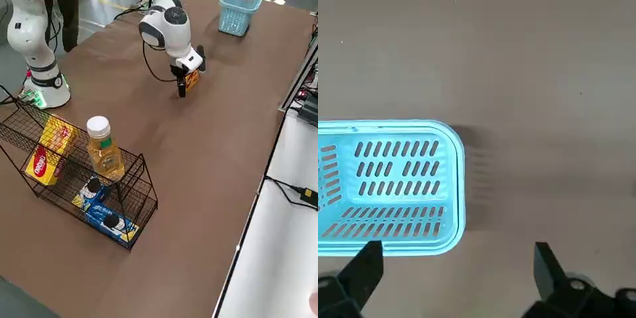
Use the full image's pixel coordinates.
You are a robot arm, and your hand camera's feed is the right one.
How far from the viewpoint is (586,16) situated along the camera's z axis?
0.55m

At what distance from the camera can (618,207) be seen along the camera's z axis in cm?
63.0

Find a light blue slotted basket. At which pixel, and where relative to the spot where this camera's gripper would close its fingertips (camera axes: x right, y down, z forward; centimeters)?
[366,186], offset (-25.4, 1.3, 45.2)

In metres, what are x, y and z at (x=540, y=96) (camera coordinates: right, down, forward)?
(0.142, -0.139, 0.579)

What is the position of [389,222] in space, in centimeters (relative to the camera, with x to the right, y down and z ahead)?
(-18.1, 13.1, 52.8)

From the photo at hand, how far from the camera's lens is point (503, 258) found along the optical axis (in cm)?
64.9

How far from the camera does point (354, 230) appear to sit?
495 millimetres

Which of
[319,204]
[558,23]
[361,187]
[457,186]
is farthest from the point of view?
[361,187]

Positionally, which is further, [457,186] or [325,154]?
[325,154]

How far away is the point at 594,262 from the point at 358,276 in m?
0.69

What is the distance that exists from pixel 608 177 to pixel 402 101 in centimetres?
51.4

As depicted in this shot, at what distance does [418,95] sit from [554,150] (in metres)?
0.34

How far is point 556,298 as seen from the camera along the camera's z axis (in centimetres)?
8.8

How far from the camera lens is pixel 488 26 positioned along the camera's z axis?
1.807ft

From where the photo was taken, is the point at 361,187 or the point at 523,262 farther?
the point at 523,262

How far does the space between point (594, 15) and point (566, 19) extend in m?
0.06

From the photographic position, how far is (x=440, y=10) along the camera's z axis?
1.782ft

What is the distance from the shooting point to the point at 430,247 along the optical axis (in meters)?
0.45
